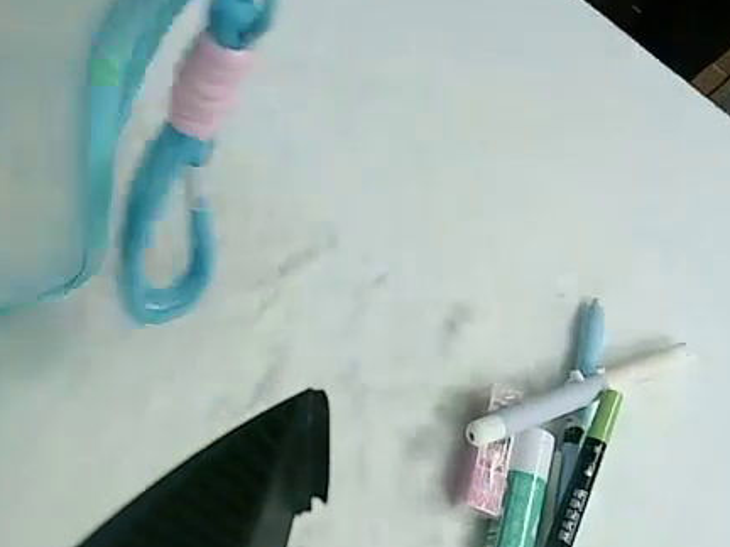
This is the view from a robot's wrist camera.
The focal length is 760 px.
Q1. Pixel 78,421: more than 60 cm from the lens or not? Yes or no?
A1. no

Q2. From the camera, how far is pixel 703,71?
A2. 100.5 cm

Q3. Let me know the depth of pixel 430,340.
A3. 35.1 cm

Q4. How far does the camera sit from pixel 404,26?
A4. 42.8 cm

